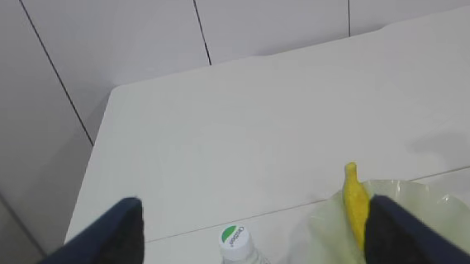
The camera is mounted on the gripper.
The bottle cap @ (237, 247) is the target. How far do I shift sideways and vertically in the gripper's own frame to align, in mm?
Left by 12 millimetres, down by 175 millimetres.
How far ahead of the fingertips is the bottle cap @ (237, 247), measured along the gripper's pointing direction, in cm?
Approx. 20.9 centimetres.
